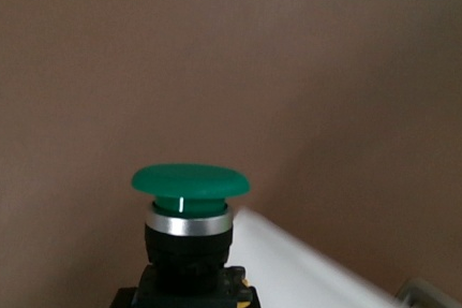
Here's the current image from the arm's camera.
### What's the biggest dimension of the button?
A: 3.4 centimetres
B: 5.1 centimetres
A: 3.4 centimetres

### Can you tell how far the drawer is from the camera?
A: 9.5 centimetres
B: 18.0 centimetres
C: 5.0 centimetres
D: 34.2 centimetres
D: 34.2 centimetres

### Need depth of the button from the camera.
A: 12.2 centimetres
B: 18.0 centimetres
A: 12.2 centimetres

